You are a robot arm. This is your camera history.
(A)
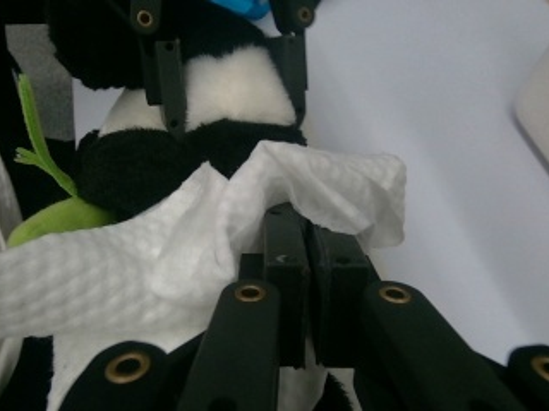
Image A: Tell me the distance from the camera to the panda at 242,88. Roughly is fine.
About 0.15 m
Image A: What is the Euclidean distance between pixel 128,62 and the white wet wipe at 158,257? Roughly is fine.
About 0.10 m
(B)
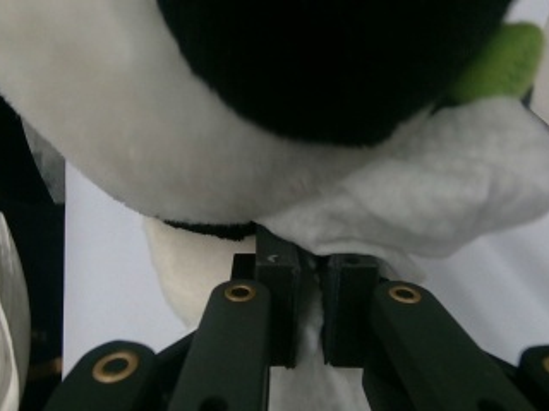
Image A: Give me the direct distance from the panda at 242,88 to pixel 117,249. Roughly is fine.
About 0.08 m
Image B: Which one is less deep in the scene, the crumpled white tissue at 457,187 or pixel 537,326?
The crumpled white tissue at 457,187
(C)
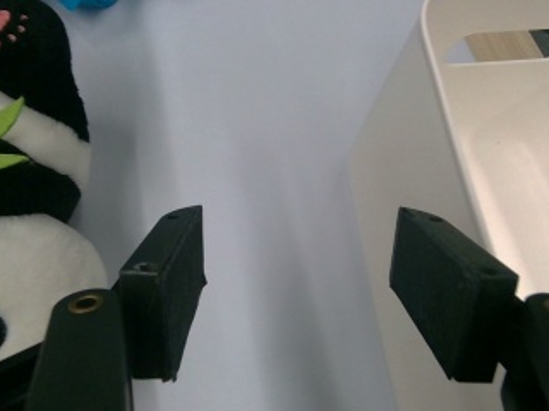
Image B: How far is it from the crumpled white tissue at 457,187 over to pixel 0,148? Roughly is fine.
About 0.55 m
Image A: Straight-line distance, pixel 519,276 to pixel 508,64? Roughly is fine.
About 0.23 m
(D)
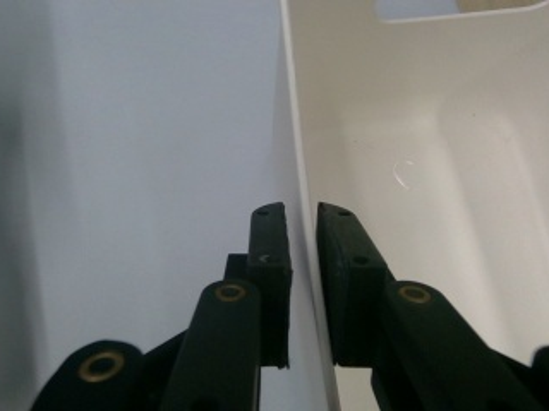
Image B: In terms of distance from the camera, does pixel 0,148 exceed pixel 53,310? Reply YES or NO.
YES
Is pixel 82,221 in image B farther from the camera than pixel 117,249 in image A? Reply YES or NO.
YES
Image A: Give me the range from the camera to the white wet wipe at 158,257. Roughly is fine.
About 0.10 m
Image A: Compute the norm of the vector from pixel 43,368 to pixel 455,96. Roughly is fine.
About 0.42 m
